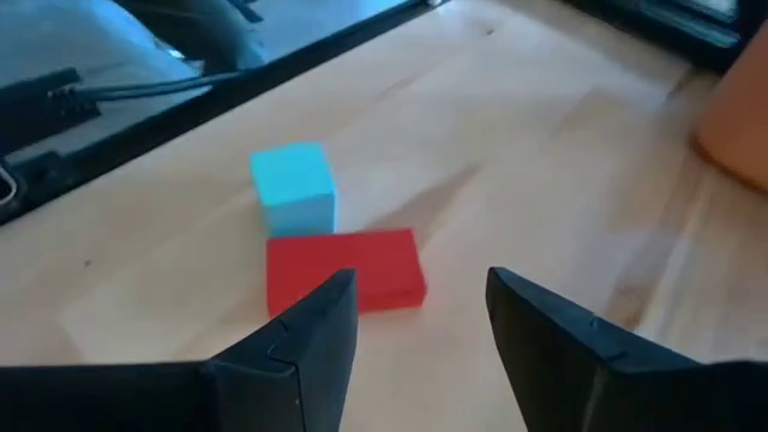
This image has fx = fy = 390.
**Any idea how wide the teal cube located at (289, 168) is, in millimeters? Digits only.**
29

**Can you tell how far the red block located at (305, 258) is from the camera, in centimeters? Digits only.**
15.3

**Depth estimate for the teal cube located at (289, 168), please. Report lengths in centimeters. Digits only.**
15.7

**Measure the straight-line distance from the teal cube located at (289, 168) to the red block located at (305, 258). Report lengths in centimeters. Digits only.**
3.7

